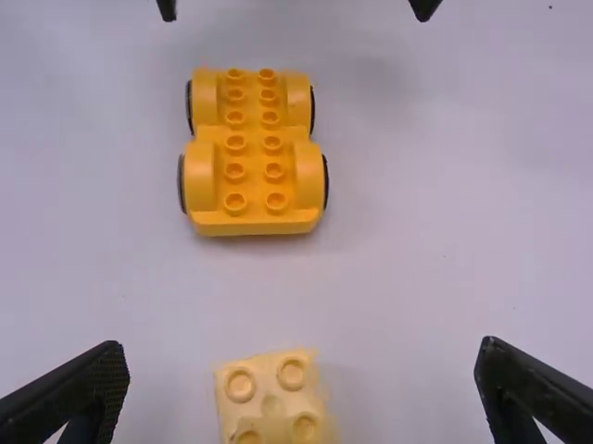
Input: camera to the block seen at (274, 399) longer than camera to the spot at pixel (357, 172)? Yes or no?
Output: no
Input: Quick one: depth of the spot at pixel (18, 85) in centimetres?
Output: 20.1 cm or so.
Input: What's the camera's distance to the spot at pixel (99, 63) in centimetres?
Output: Its depth is about 21.6 cm.
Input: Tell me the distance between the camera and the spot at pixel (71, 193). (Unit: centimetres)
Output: Its depth is about 16.6 cm.
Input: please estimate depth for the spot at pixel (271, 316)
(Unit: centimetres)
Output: Its depth is about 14.4 cm.
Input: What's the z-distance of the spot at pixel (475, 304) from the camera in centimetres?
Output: Approximately 15.4 cm.
